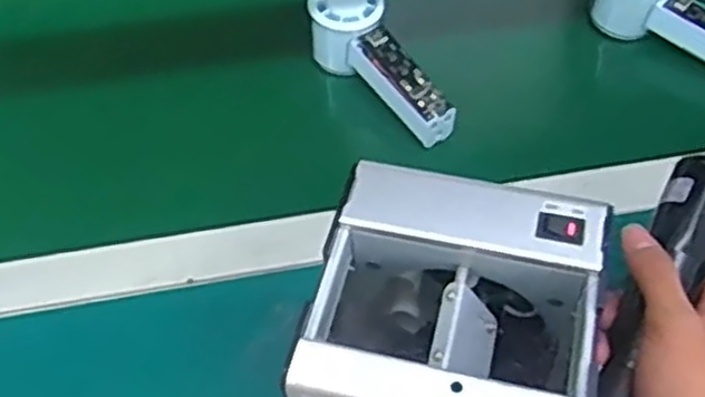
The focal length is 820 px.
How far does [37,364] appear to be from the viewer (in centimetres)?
54.2

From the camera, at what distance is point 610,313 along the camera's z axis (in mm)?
456

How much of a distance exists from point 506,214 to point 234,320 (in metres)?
0.223

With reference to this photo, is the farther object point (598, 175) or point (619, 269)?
point (598, 175)

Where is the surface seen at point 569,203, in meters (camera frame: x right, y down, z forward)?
(0.101, 0.002, 0.379)

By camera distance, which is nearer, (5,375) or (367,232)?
(367,232)

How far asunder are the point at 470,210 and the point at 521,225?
25 mm

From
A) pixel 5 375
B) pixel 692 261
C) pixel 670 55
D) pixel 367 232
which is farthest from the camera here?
pixel 670 55

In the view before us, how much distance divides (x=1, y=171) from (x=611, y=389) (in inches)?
21.18

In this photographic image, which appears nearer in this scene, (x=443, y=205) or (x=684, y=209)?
(x=443, y=205)

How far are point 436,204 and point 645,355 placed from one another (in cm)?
13.5

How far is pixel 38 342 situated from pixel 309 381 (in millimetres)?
274

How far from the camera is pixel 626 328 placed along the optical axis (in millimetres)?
442

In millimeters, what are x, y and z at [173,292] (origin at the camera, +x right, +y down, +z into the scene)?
(-117, 62, 538)

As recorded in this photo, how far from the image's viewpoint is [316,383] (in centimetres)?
34.1

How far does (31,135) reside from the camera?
2.315 ft

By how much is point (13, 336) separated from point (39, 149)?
0.728 feet

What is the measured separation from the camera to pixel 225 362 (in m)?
0.527

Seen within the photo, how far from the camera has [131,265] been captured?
0.549 m

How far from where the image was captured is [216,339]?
1.743ft

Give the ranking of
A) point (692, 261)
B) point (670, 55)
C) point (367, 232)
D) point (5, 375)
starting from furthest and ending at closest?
point (670, 55) > point (5, 375) > point (692, 261) > point (367, 232)

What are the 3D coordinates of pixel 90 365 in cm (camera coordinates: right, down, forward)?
(-17.1, 10.9, 54.0)

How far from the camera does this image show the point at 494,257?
38.1 cm
